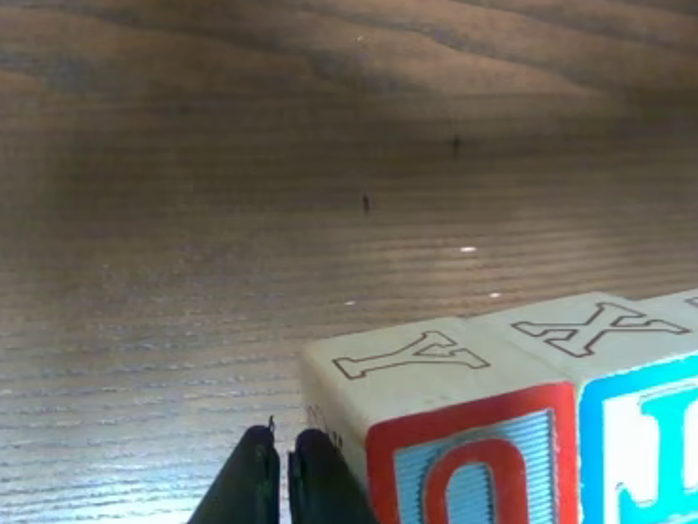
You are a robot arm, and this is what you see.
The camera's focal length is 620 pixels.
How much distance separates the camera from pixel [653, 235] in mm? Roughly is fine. Roughly 230 mm.
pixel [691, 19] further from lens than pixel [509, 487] yes
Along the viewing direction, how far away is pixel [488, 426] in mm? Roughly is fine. That's 79 mm.
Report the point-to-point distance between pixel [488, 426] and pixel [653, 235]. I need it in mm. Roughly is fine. Best guess: 179 mm.
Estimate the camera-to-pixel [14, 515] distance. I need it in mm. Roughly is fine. Approximately 157 mm.
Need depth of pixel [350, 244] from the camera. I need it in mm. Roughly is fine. The camera is 192 mm from pixel [350, 244].
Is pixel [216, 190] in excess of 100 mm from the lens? yes
